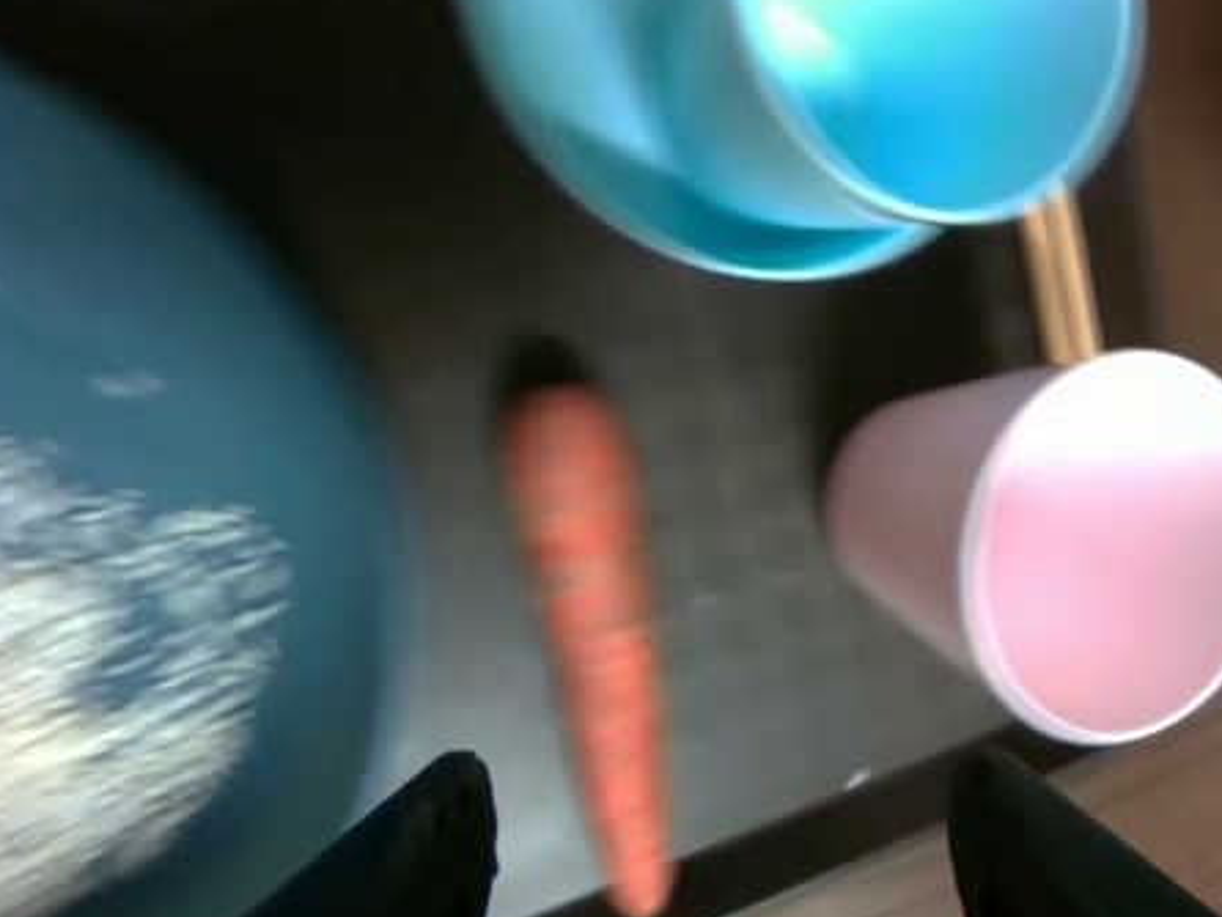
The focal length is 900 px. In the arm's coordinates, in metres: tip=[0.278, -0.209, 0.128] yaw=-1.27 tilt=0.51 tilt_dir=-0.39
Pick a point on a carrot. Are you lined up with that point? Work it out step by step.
Carrot: at (572, 473)
Going straight down, the gripper lands at: (551, 596)
Error right in the picture ≈ 0.004 m
Error up in the picture ≈ 0.028 m
Picture right, in the arm's axes = (cos(yaw), sin(yaw)) = (cos(-1.27), sin(-1.27)) = (0.296, -0.955)
Picture up, in the arm's axes = (-sin(yaw), cos(yaw)) = (0.955, 0.296)
Move = error right · picture right + error up · picture up = 0.004 · (0.296, -0.955) + 0.028 · (0.955, 0.296) = (0.028, 0.004) m
Target = tip + move = (0.278, -0.209) + (0.028, 0.004) = (0.306, -0.205) m
Length of the move = √(0.028² + 0.004²) = 0.028 m
Lined up (within 0.02 m)? 0.028 ≥ 0.02, so no
